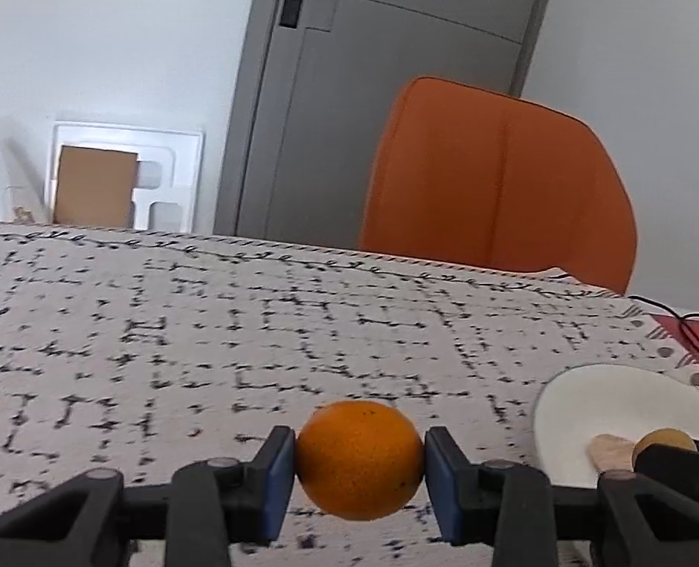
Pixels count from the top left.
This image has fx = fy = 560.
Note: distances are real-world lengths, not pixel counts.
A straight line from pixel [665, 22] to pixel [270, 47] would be one hundred five centimetres long.
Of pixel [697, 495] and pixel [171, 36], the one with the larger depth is pixel [171, 36].
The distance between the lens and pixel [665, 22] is one hundred five centimetres.
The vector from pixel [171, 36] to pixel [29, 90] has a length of forty-six centimetres.
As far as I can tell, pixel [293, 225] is one hundred seventy-one centimetres from the camera.
